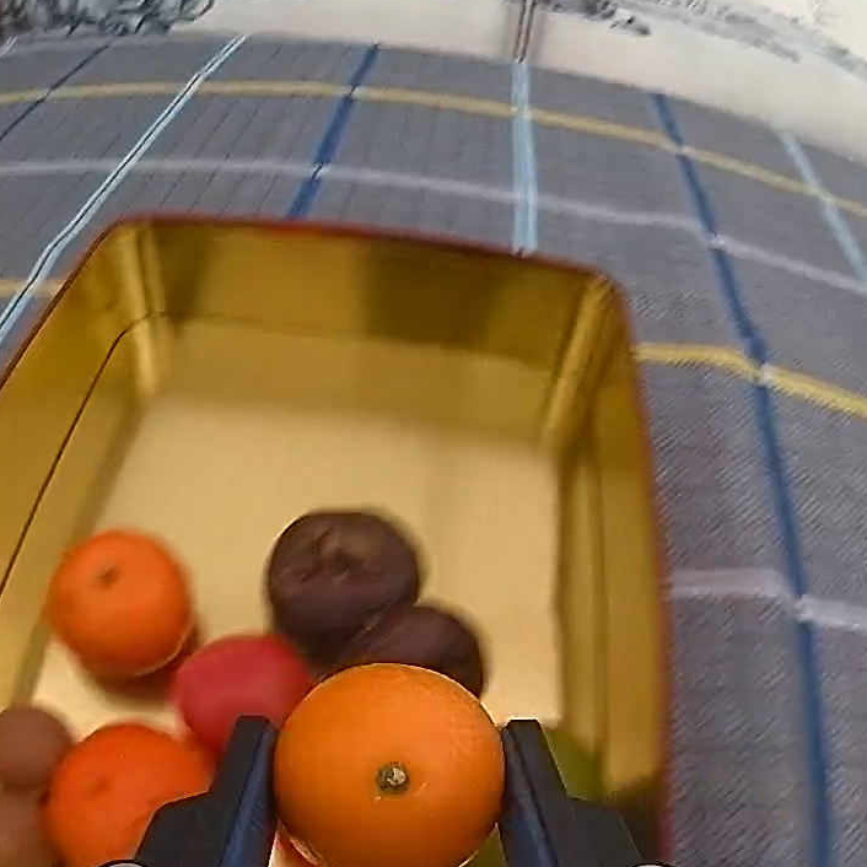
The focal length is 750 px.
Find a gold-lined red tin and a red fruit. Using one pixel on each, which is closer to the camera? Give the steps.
Gold-lined red tin: at (370, 289), depth ~ 25.2 cm
Red fruit: at (241, 688), depth ~ 16.7 cm
Depths: 16.7 < 25.2
Closer: red fruit
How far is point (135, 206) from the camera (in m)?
0.322
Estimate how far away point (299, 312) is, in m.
0.263
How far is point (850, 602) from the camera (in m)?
0.225
